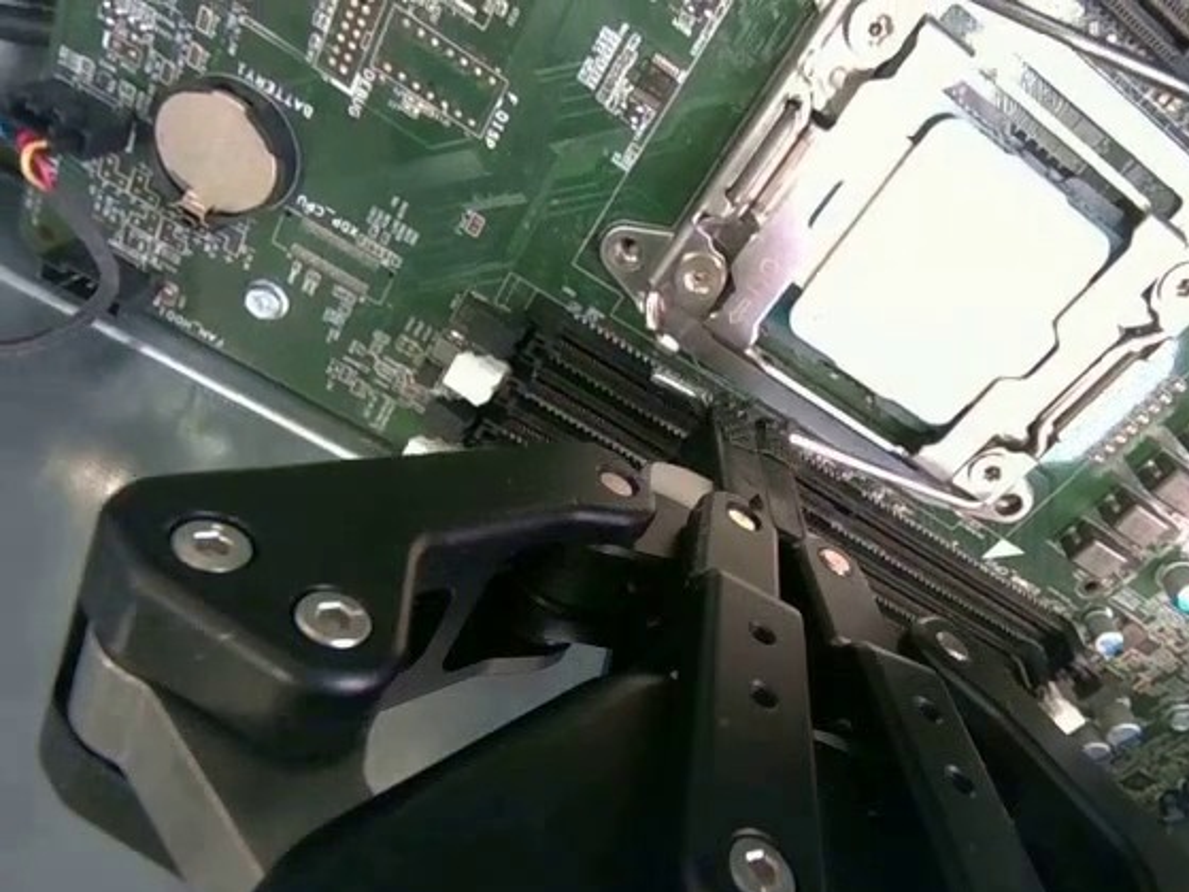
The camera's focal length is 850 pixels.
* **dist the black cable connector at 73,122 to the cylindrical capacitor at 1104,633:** 21.6cm
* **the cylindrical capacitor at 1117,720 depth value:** 20.3cm
